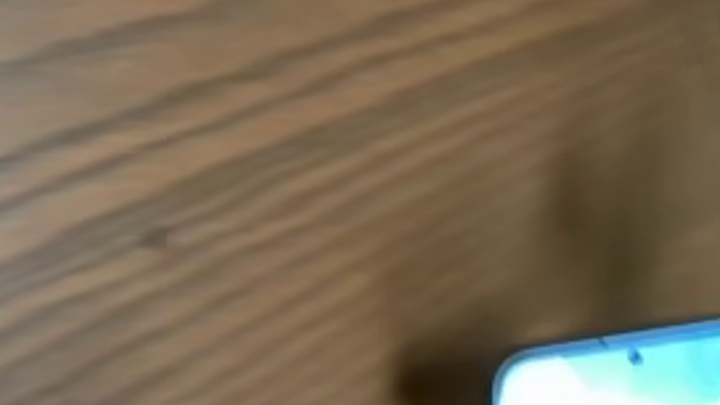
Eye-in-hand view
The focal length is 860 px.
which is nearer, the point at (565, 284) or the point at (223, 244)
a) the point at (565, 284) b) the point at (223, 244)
b)

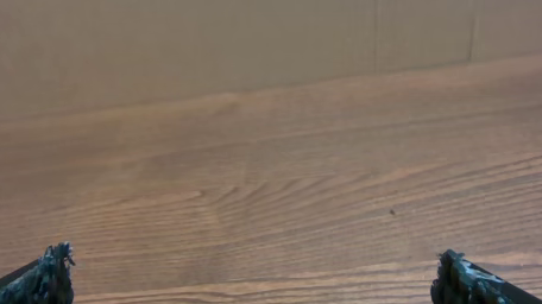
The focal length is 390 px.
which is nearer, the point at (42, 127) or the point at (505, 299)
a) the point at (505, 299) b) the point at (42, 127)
a)

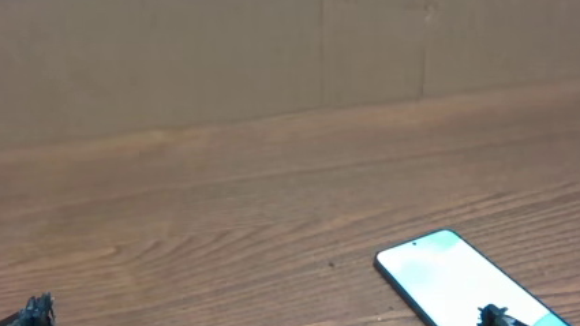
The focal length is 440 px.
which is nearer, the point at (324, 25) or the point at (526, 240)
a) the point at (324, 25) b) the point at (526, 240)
b)

